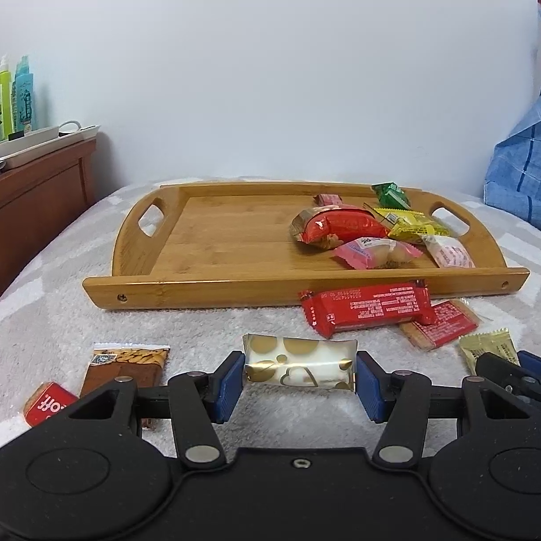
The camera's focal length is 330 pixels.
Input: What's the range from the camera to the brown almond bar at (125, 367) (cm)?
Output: Roughly 16.8 cm
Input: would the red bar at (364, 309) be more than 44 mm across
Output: No
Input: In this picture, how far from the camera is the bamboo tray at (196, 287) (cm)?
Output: Roughly 21.7 cm
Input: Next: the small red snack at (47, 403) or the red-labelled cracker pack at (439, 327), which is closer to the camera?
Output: The small red snack
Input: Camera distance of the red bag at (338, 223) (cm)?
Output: Roughly 28.6 cm
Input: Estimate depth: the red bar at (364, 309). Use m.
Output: Roughly 0.215 m
